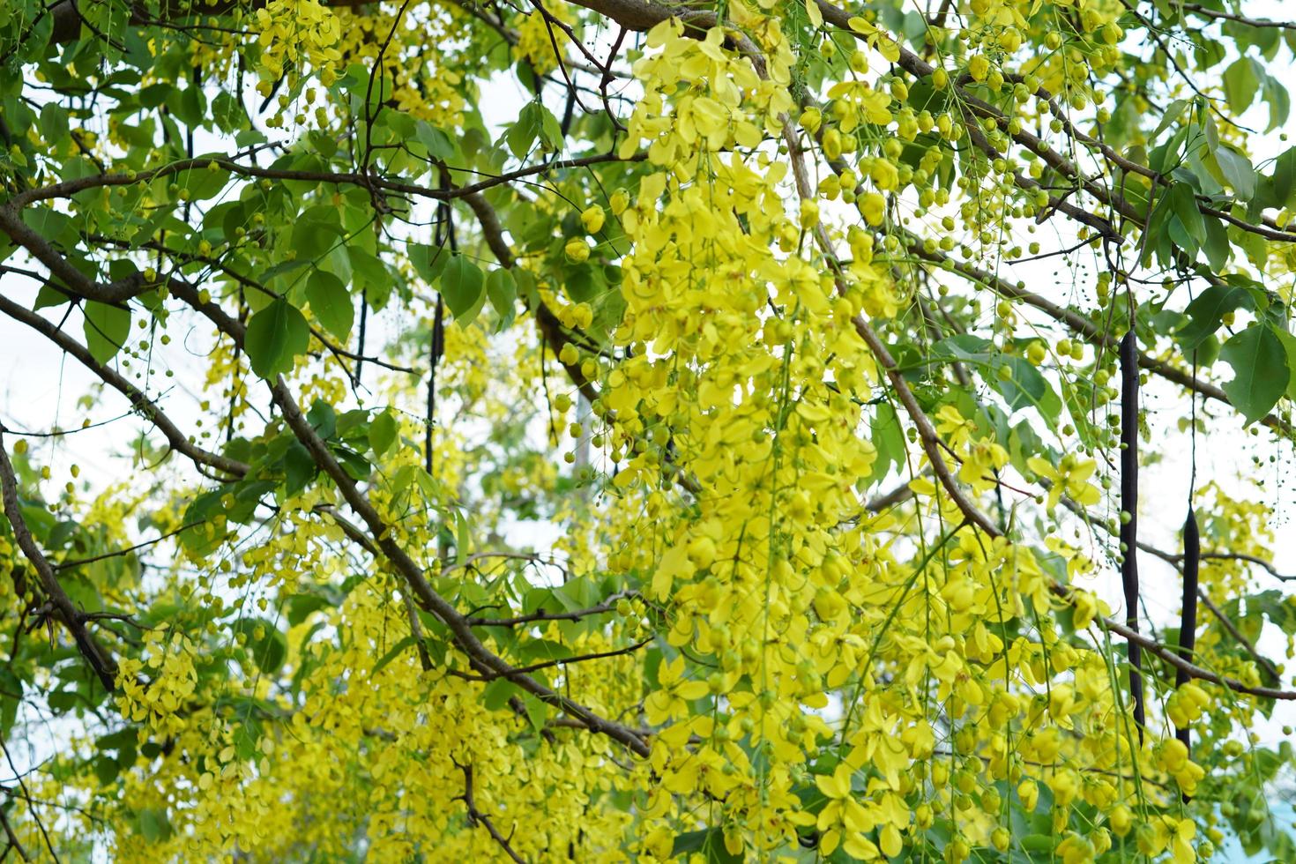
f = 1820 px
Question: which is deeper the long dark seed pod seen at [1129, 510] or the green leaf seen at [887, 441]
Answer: green leaf

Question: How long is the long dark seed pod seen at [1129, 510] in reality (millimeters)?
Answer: 389

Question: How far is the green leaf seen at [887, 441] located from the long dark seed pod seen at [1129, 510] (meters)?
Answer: 0.414

